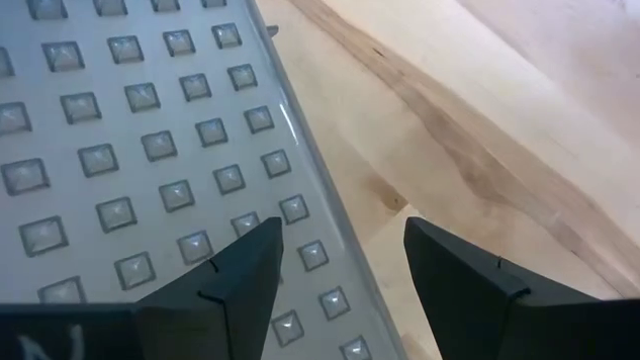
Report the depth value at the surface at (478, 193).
0.133 m.

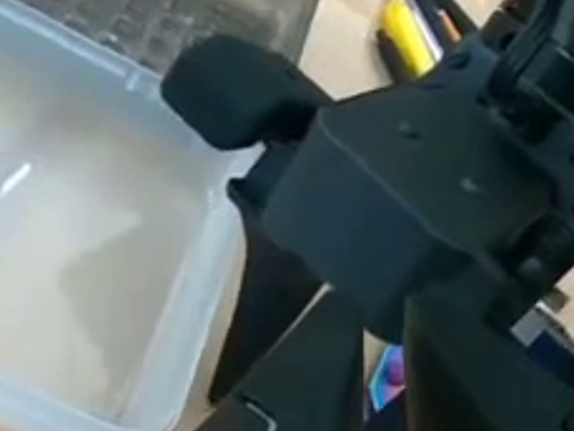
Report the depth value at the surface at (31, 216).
0.284 m.

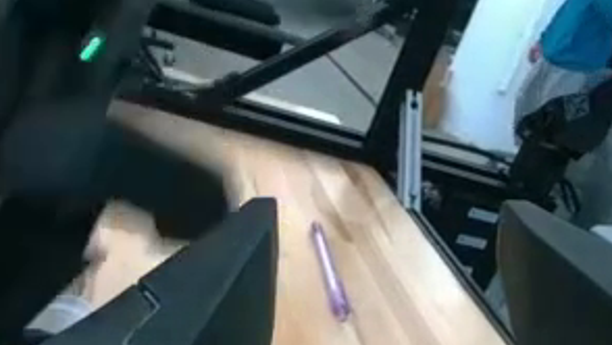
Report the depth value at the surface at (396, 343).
0.491 m.

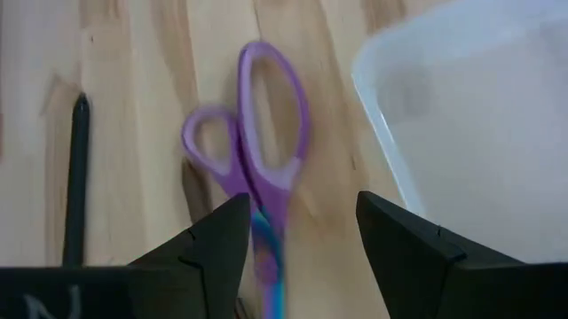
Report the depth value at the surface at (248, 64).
0.170 m.

